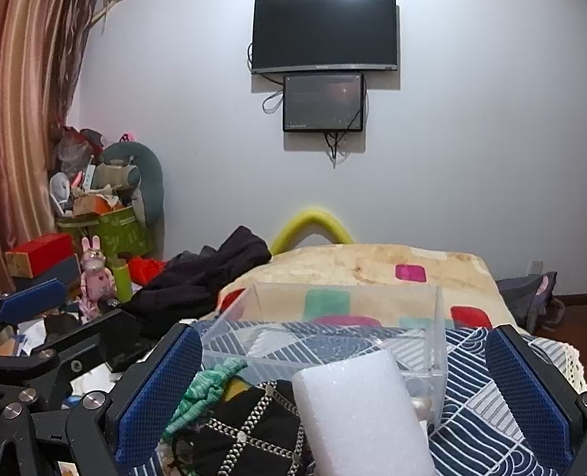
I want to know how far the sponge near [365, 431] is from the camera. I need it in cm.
Maybe 19.8 cm.
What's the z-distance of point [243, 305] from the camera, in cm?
44.2 cm or so.
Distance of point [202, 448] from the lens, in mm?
224 mm.
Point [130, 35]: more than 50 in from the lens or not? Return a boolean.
True
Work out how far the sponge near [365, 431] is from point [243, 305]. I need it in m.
~0.271 m
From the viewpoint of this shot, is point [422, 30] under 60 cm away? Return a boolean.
False
